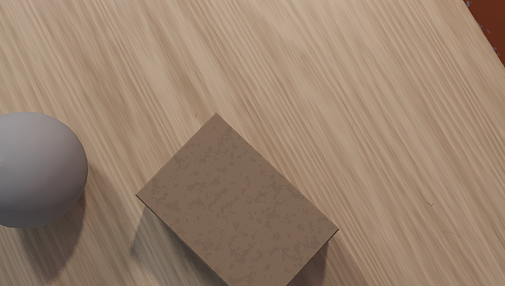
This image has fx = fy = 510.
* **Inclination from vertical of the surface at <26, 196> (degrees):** 53
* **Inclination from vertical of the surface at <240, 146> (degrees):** 90
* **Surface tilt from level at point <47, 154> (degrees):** 39
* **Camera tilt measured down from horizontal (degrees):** 82
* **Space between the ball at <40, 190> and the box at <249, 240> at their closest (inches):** 1.0
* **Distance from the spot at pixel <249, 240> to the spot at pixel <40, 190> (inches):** 3.8
